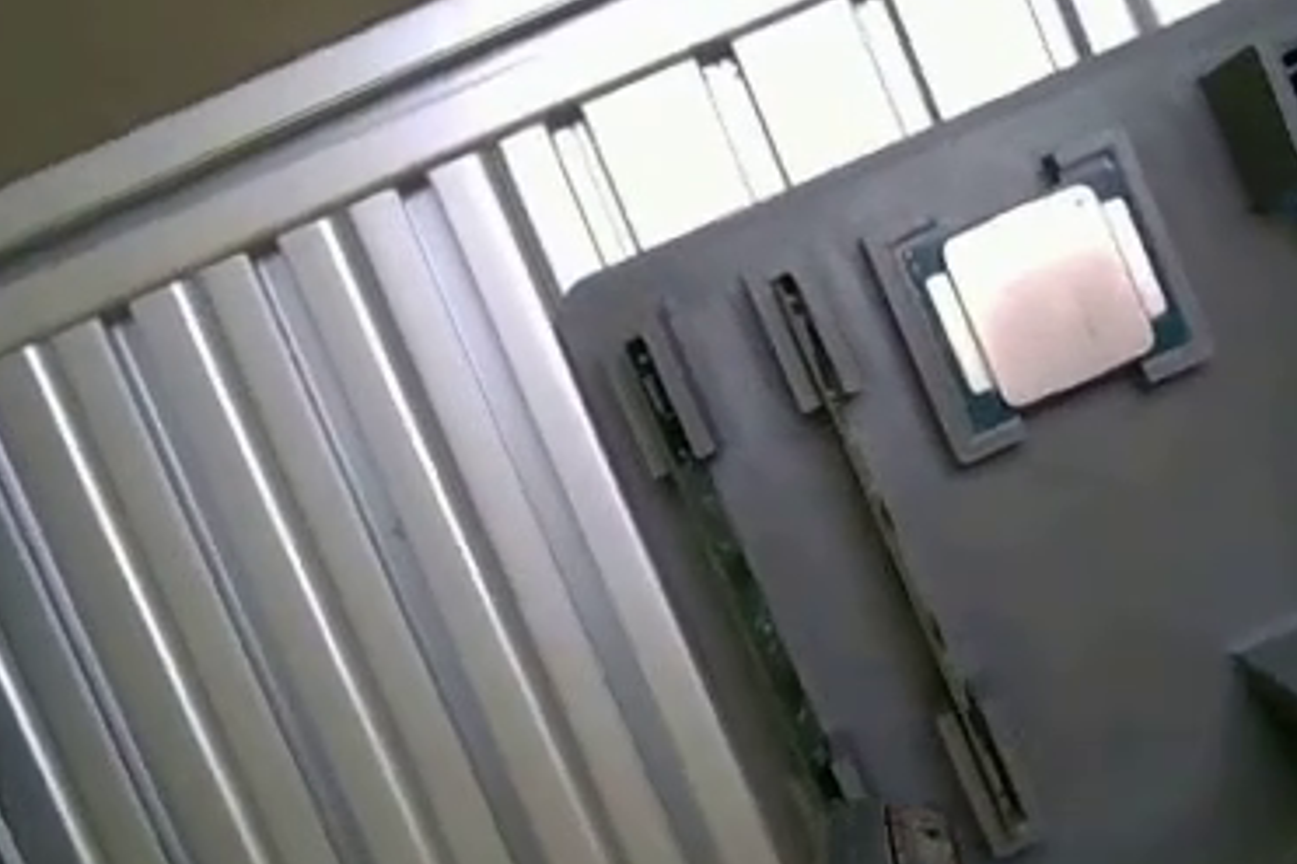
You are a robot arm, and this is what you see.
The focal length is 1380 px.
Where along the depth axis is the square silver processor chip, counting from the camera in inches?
12.3
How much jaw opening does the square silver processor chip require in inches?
1.9
